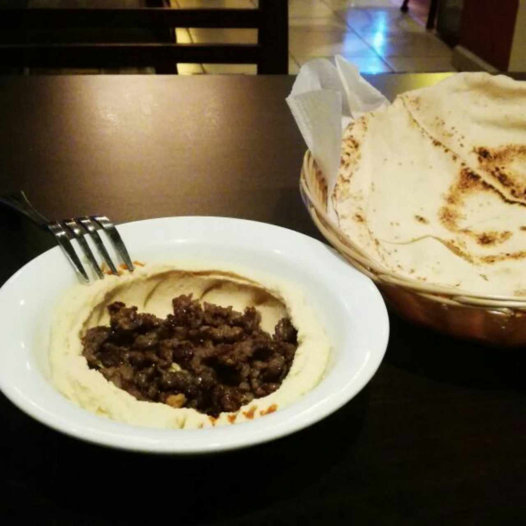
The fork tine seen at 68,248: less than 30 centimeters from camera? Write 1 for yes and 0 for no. 0
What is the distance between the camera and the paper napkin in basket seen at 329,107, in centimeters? 54.9 centimeters
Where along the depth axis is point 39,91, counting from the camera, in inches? 31.1 inches
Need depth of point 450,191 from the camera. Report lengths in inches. 24.9 inches
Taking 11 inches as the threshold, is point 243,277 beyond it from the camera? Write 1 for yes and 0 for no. 1
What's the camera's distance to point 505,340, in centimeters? 47.1 centimeters
